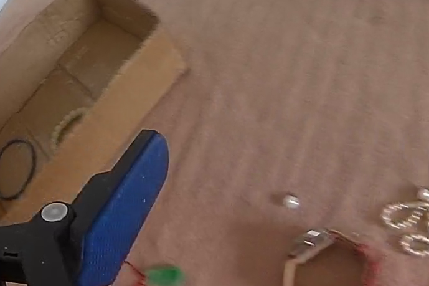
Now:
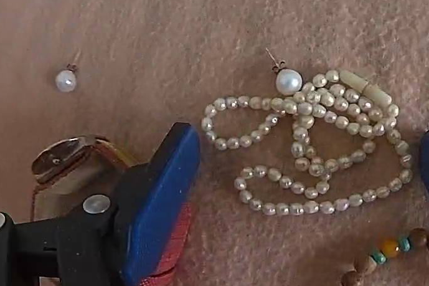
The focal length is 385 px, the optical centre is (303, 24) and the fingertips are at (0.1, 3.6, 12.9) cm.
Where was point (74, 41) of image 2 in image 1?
[290, 179]
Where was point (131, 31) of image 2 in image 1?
[331, 173]
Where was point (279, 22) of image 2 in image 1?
[415, 167]
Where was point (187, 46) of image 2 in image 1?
[368, 180]
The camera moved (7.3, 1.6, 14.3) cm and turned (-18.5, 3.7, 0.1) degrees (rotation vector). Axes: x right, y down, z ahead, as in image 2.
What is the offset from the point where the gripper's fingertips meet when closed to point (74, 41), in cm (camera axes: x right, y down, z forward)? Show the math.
Match in image 1: (290, 179)
Lens distortion: too large to triangulate
Depth by eye: about 14.7 cm
Right of the camera: about -10.1 cm
Down from the camera: about 0.7 cm
From the fingertips = (right, down, depth) - fingertips = (-10.1, 0.7, 14.7) - (0.1, 3.6, 12.9) = (-10.2, -2.9, 1.8) cm
Between the fingers? no
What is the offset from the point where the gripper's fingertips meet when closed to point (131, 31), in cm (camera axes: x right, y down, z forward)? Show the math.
Match in image 1: (331, 173)
Lens distortion: too large to triangulate
Depth by eye: about 14.5 cm
Right of the camera: about -7.0 cm
Down from the camera: about 0.3 cm
From the fingertips = (right, down, depth) - fingertips = (-7.0, 0.3, 14.5) - (0.1, 3.6, 12.9) = (-7.1, -3.3, 1.6) cm
Between the fingers? no
